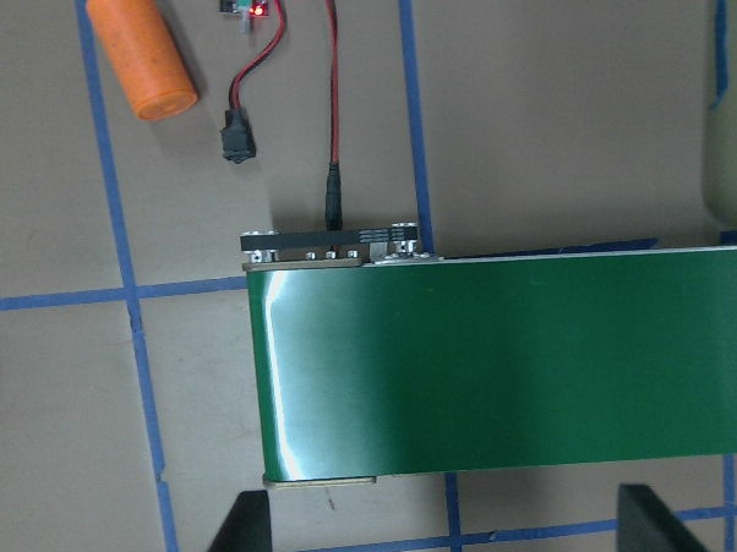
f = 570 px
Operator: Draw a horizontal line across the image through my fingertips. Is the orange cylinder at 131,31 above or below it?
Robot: Above
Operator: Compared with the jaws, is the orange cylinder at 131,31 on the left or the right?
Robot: Left
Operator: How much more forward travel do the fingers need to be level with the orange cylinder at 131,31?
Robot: 0.249 m
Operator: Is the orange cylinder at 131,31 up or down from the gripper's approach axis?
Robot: Up
